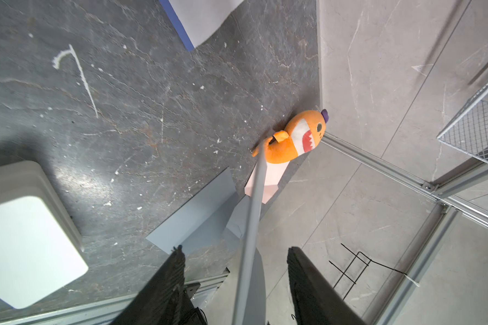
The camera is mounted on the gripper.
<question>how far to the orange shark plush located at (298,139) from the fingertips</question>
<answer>434 mm</answer>
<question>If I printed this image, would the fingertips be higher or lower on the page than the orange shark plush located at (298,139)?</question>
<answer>lower</answer>
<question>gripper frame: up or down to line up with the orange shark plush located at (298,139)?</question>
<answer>down</answer>
